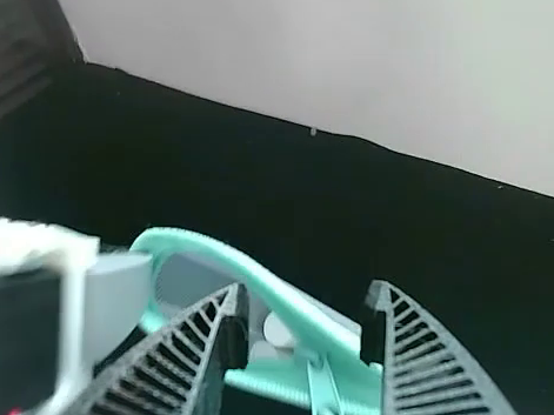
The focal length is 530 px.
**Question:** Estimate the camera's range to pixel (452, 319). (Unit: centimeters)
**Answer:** About 37.3 cm.

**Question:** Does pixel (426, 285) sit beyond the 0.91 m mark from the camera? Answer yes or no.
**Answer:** No

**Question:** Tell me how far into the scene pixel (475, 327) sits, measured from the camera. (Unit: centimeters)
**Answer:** About 36.7 cm from the camera.

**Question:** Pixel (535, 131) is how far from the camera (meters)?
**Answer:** 0.385 m.

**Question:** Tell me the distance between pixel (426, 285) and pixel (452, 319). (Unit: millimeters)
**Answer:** Just about 33 mm.

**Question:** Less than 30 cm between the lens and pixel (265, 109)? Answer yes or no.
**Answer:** No

